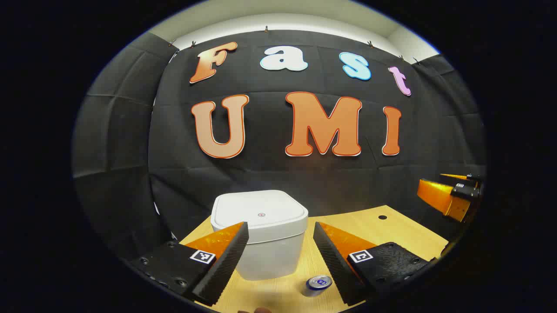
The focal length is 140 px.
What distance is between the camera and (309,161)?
24.76 inches

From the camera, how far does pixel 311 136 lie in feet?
1.962

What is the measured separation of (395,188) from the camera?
673 millimetres

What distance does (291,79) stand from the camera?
0.551 meters

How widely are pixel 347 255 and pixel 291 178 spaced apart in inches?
23.14

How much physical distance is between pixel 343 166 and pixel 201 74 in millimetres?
953

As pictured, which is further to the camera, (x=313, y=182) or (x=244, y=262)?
(x=313, y=182)

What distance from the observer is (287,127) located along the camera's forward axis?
1.949 feet

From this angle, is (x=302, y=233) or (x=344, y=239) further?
(x=302, y=233)

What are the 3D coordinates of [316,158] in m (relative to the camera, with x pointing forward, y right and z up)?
(0.624, 0.175, 0.016)

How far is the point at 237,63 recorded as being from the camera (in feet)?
1.749

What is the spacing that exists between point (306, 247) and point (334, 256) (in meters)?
0.526

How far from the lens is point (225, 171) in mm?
674

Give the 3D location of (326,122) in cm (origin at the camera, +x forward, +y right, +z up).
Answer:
(57.9, 21.8, 20.0)

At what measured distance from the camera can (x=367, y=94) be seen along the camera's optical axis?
545 millimetres

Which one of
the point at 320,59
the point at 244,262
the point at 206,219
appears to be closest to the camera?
the point at 244,262

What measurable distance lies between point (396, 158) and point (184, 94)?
1.313m

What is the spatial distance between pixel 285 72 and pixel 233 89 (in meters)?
0.268

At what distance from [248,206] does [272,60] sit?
73.4 centimetres

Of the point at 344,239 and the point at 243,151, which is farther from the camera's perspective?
the point at 243,151

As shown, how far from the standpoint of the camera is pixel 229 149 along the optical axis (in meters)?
0.621

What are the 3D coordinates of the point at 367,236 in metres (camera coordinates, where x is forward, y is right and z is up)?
(0.468, 0.428, -0.405)

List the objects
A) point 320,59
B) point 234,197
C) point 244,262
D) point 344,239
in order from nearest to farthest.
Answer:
point 344,239, point 244,262, point 234,197, point 320,59
